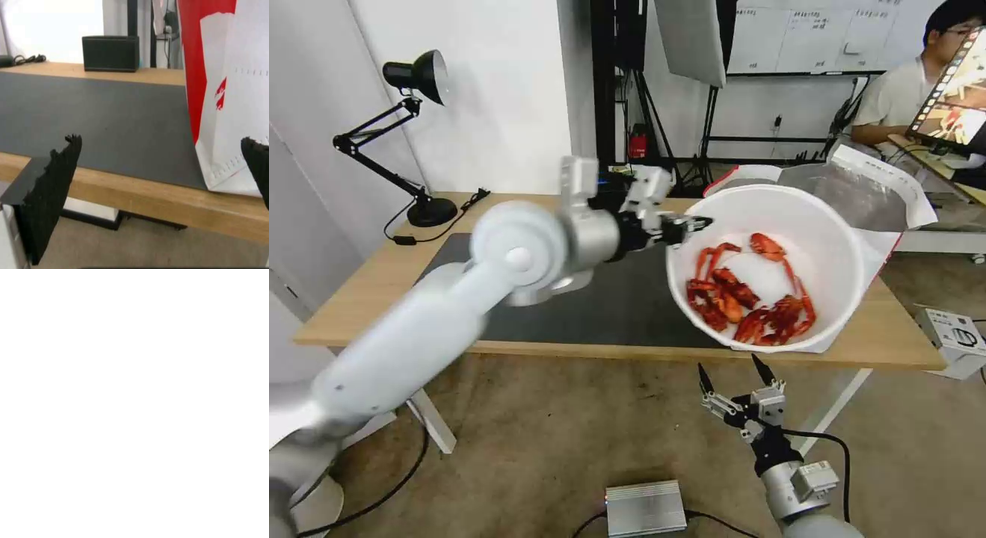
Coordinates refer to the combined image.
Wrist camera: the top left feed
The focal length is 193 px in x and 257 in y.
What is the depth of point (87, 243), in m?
1.17
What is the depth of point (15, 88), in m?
0.54
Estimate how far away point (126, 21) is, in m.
1.05
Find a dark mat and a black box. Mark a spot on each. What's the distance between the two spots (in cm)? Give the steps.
Dark mat: at (73, 111), depth ~ 40.5 cm
Black box: at (111, 53), depth ~ 71.7 cm
Gap across the image ~ 20.1 cm
Depth gap = 71.7 - 40.5 = 31.2 cm
Straight-line distance = sqrt(gap across the image**2 + depth gap**2) = sqrt(20.1**2 + 31.2**2) = 37.1 cm
